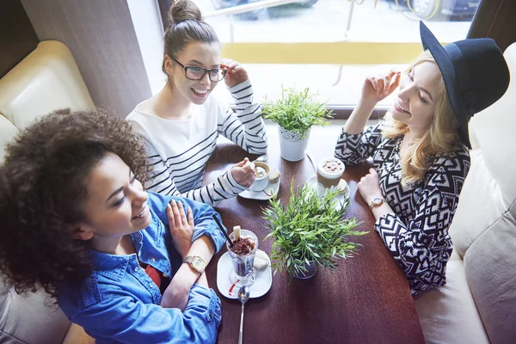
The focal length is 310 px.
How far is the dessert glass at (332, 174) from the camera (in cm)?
115.8
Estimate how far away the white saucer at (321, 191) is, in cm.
119.2
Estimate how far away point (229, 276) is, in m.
0.93
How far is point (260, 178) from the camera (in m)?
1.19
